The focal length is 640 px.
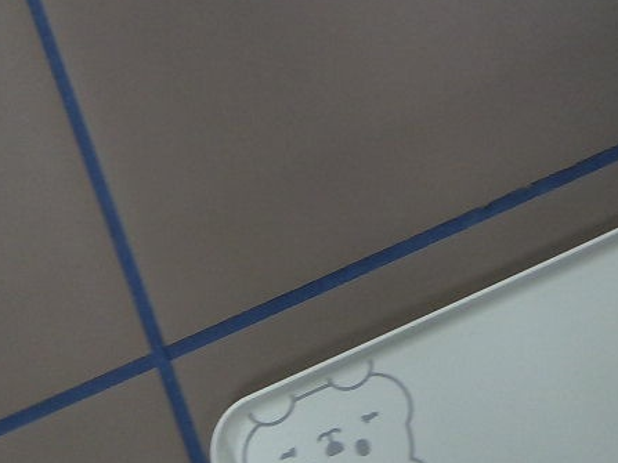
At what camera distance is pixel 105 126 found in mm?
456

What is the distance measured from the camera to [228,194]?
444 millimetres

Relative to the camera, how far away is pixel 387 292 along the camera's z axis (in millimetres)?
428

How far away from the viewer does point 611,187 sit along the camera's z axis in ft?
1.40

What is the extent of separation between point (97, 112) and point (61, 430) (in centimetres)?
21.5

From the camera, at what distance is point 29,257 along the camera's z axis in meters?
0.45

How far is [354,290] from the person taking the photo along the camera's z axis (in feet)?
1.41

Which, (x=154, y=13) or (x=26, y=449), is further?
(x=154, y=13)

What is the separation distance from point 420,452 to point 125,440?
0.626ft

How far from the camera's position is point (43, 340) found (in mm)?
440

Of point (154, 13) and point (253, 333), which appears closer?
point (253, 333)

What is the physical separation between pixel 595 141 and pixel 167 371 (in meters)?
0.33

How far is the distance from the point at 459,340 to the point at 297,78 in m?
0.21

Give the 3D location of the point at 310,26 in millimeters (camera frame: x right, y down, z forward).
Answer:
(1, -146, 454)

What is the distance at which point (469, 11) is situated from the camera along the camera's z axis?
44.7cm

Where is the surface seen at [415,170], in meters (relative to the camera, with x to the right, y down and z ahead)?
(0.073, -0.042, 0.437)

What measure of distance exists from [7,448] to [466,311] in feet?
1.02

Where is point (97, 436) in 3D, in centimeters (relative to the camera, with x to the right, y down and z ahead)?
(-13.7, 13.3, 43.0)

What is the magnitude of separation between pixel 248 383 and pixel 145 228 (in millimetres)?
125

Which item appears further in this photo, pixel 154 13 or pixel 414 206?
pixel 154 13

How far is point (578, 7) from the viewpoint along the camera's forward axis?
1.450 feet
